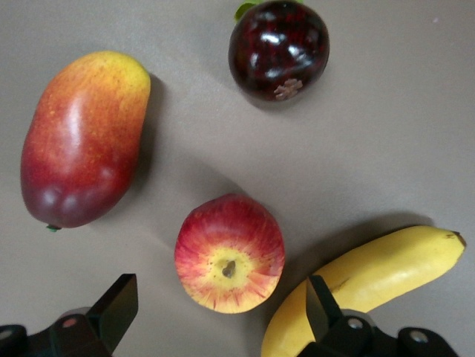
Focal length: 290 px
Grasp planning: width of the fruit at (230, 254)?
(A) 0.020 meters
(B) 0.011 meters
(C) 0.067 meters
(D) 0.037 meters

C

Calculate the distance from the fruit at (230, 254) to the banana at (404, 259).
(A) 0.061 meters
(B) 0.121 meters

B

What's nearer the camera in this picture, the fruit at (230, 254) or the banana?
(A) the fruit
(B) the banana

A

